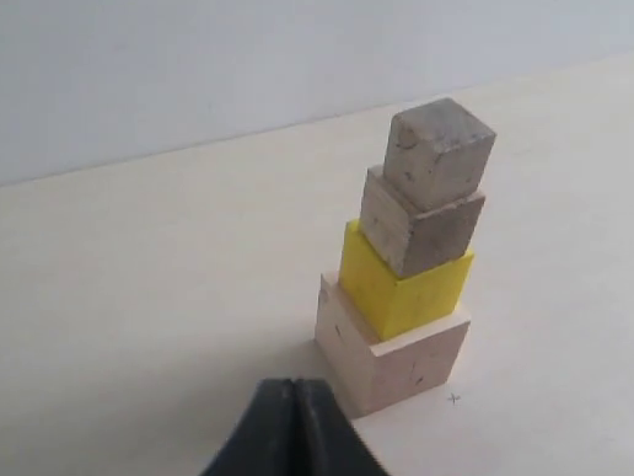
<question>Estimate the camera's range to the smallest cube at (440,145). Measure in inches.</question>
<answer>12.0 in</answer>
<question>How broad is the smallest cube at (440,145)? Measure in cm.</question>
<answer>6.1 cm</answer>
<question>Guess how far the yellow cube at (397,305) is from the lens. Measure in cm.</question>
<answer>38.0 cm</answer>
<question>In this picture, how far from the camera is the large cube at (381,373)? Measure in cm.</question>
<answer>41.6 cm</answer>
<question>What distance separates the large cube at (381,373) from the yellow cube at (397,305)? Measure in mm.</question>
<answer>61 mm</answer>
